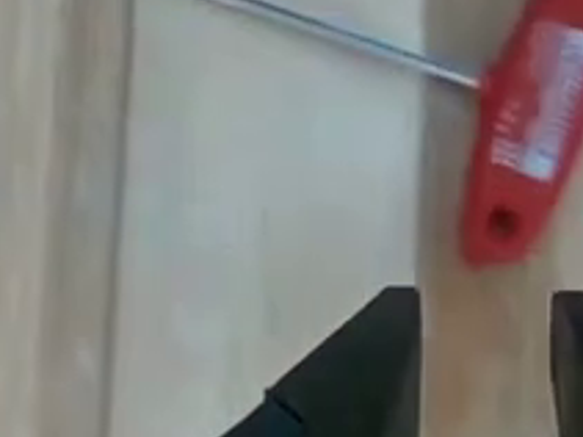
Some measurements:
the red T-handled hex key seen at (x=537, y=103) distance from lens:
0.191 m
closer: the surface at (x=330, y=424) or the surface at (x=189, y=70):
the surface at (x=330, y=424)
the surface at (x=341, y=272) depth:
0.212 m
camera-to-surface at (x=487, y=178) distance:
0.193 m
